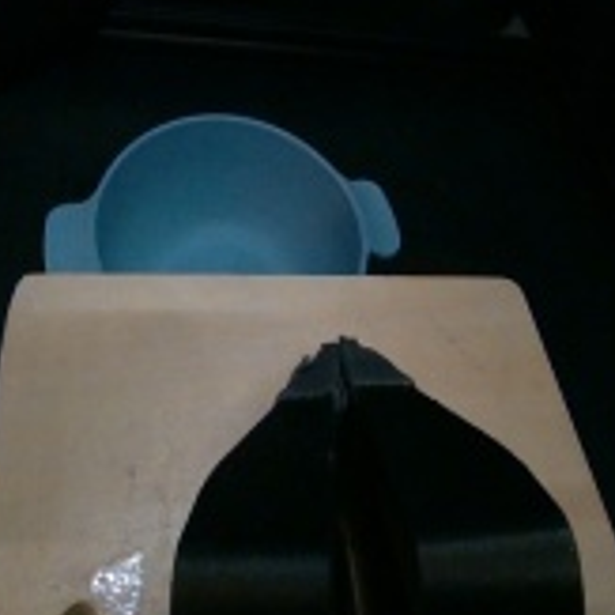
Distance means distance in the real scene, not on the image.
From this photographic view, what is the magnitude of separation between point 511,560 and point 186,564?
0.131 feet

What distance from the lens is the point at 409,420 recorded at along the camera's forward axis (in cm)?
10.1

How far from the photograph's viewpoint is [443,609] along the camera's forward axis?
7.2 cm

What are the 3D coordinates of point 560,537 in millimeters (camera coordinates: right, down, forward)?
(32, 21, 73)

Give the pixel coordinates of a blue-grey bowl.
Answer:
[224, 201]

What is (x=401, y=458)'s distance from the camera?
91 mm

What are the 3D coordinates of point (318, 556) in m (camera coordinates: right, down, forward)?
(0.001, 0.023, 0.073)

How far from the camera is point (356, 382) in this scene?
0.378 feet

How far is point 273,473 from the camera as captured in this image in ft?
0.287

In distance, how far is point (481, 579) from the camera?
0.234 ft

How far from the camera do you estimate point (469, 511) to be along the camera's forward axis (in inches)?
3.06

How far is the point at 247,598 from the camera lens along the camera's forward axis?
0.071m

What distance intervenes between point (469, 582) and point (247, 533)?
0.028m
